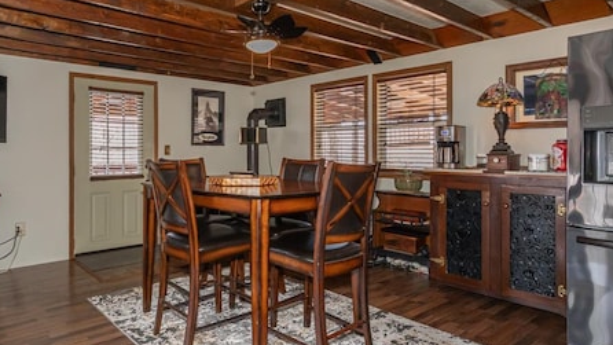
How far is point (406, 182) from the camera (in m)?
4.234
